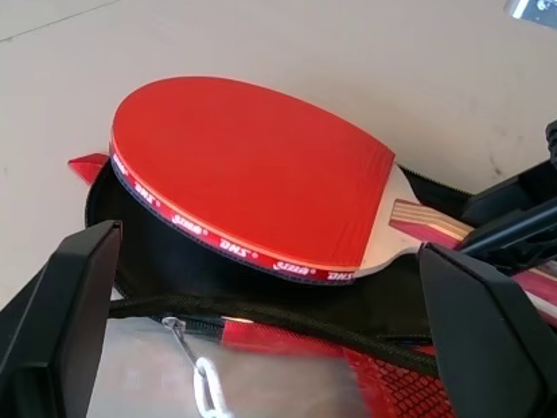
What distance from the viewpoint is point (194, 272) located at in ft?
0.851

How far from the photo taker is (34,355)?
75 mm

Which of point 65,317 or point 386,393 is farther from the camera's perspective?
point 386,393

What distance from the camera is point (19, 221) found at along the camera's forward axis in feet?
0.914

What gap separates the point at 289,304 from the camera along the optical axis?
254 millimetres

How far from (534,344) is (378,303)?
17.6 cm

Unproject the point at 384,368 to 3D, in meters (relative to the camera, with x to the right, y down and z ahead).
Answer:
(0.047, 0.072, 0.243)

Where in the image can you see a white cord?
[207, 393]

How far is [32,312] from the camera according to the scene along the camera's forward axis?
83 millimetres

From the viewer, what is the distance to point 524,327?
9.3 cm

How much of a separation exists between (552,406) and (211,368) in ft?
0.572

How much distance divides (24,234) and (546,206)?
0.826ft

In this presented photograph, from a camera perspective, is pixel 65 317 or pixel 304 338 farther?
pixel 304 338

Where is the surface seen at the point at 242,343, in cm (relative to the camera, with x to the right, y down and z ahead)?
(-1.7, 6.2, 24.1)

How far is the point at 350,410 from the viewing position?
23.4 cm

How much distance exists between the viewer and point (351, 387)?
0.793ft

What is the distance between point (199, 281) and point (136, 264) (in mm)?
33

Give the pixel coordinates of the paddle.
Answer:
(246,175)
